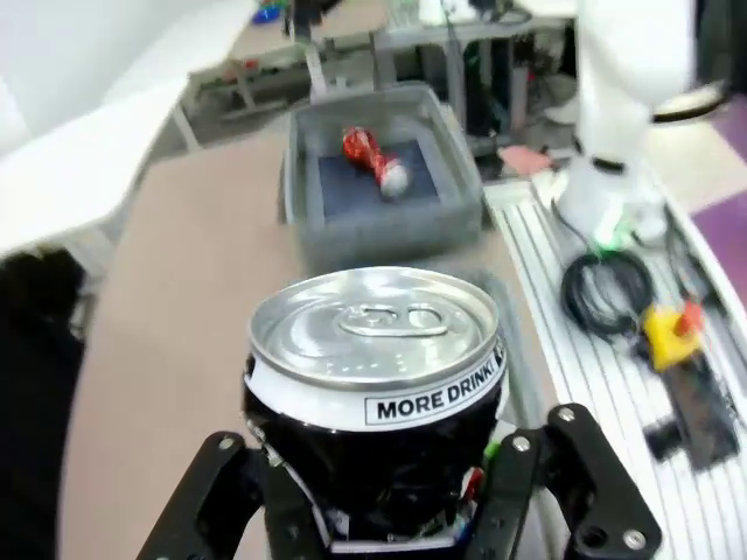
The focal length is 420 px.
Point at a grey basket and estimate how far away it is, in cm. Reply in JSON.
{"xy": [403, 113], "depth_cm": 65.0}
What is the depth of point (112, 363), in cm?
49.4
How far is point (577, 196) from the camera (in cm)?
63.5
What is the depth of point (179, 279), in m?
0.562
